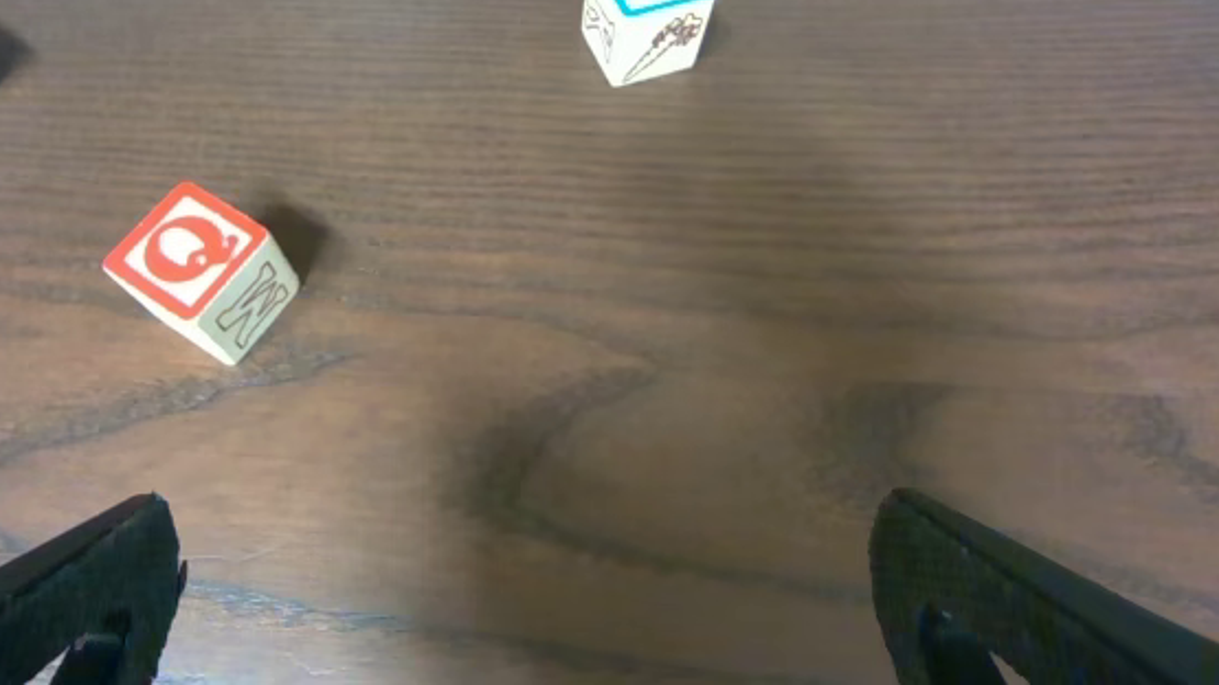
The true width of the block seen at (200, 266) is 4.0 cm.
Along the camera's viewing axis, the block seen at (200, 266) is 17.1 cm out.
